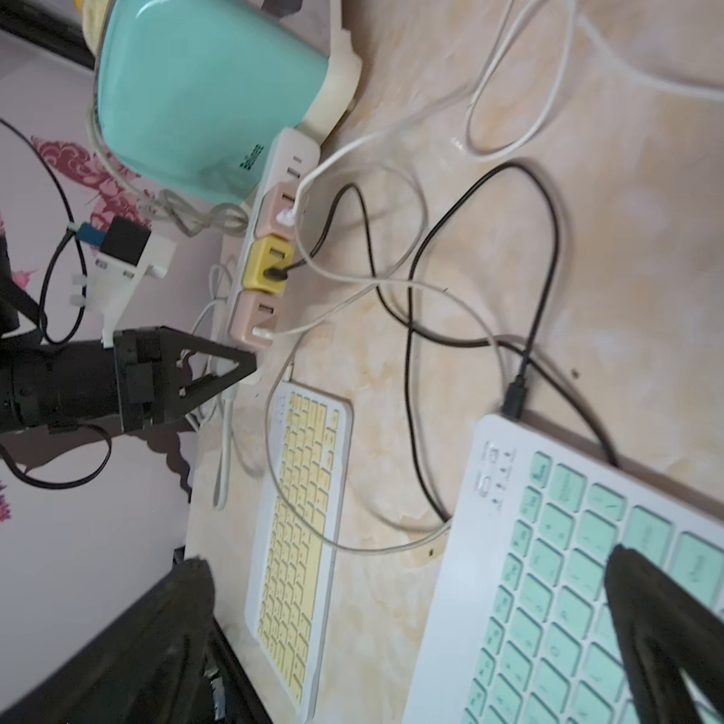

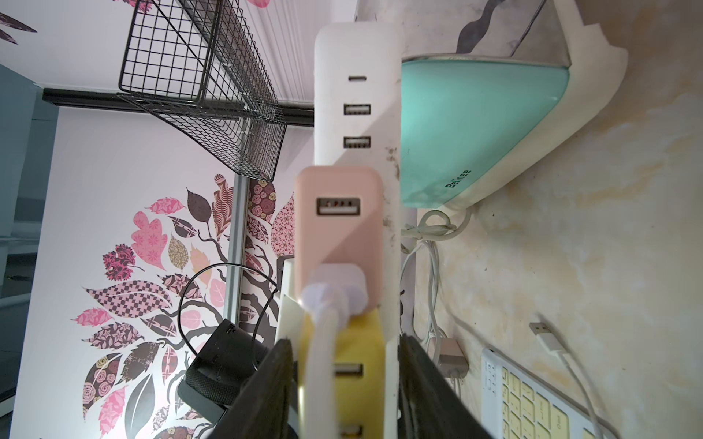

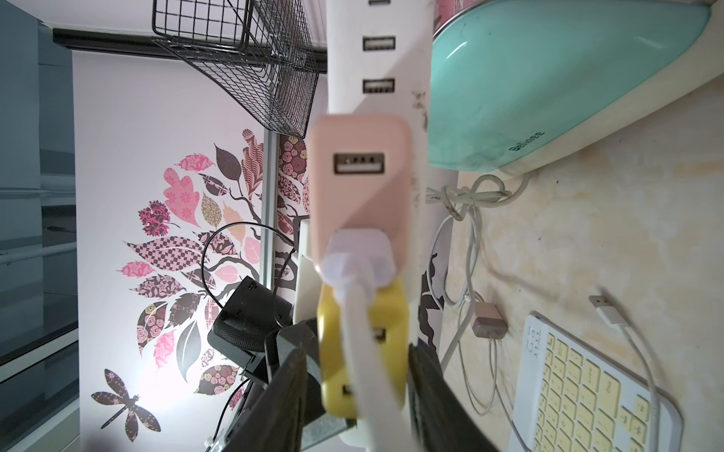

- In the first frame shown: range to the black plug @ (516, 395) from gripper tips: 13.1 centimeters
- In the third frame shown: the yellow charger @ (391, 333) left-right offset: Right: 1.0 centimeters
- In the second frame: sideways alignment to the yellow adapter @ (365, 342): Right: 0.6 centimeters
